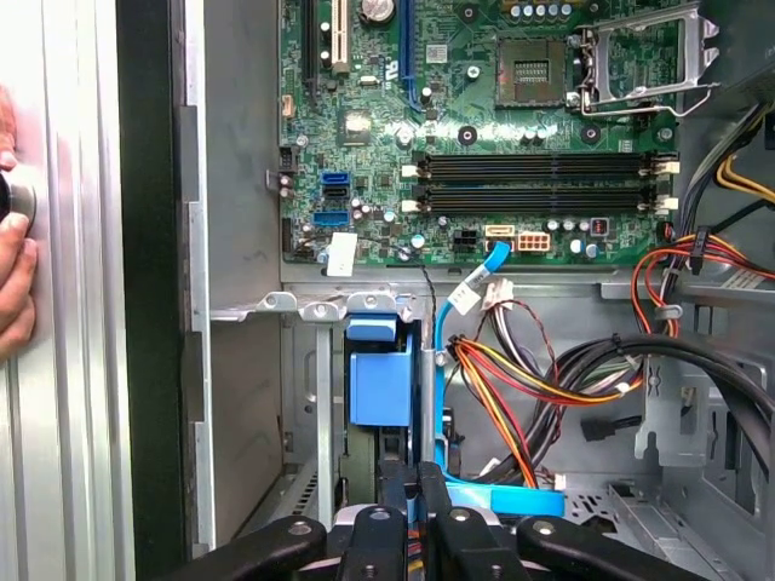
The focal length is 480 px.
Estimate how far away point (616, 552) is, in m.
0.096
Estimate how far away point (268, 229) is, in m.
0.298
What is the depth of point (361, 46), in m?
0.301
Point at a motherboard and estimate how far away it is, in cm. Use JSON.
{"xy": [442, 136], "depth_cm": 30.0}
